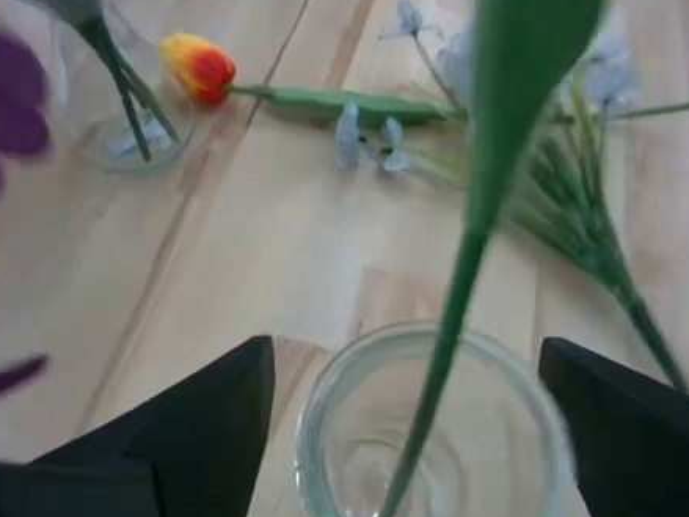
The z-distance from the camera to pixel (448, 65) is 33.0 centimeters.
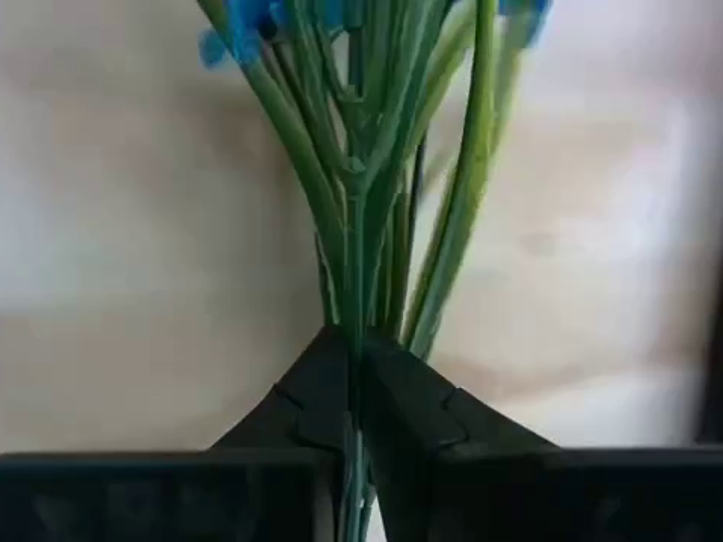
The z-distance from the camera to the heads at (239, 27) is 9.7 centimeters.
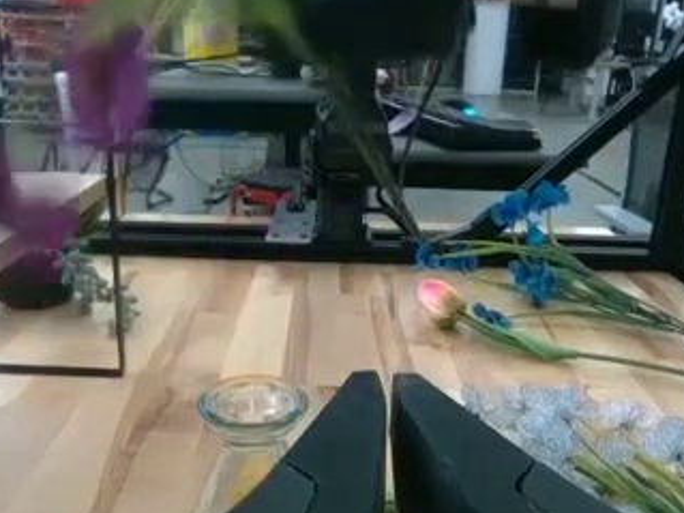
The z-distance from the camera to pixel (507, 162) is 102.8 centimeters.
